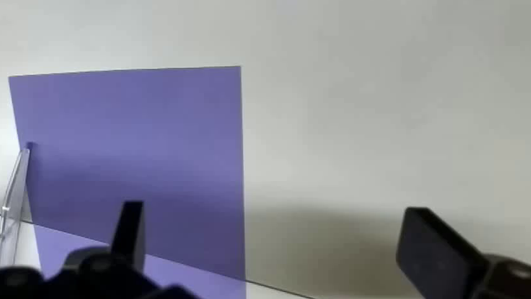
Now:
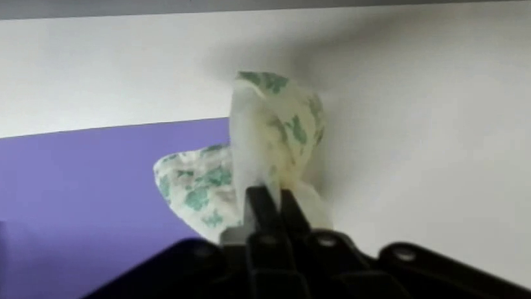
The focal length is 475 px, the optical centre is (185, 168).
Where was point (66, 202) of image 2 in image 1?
[91, 129]
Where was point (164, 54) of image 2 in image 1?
[178, 11]
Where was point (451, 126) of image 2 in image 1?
[396, 81]
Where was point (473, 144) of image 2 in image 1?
[411, 96]
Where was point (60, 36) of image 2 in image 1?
out of view
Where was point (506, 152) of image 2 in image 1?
[434, 103]
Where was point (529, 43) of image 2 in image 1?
[458, 20]
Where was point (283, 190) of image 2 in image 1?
moved
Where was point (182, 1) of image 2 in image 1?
out of view
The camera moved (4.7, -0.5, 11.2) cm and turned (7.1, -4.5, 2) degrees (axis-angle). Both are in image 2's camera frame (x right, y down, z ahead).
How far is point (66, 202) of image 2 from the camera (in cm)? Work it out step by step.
Match in image 1: (91, 129)
Lens distortion: small
Without the rotation = (91, 129) rotated by (-7.1, 4.5, -2) degrees = (129, 191)
Parallax in x = 129 - 66 = 63 px
Pixels from centre = 129 - 185 = -56 px
Depth = (focal length * move right - pixels from centre * move ahead) / parallax = (475 * 4.7 - (-56) * 11.2) / 63 = (2232.5 - (-627.2)) / 63 = 2859.7 / 63 = 45.4 cm
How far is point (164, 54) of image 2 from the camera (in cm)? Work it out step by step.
Match in image 1: (178, 11)
Lens distortion: small
Without the rotation = (178, 11) rotated by (-7.1, 4.5, -2) degrees = (211, 74)
Parallax in x = 211 - 164 = 47 px
Pixels from centre = 211 - 185 = 26 px
Depth = (focal length * move right - pixels from centre * move ahead) / parallax = (475 * 4.7 - 26 * 11.2) / 47 = (2232.5 - 291.2) / 47 = 1941.3 / 47 = 41.3 cm
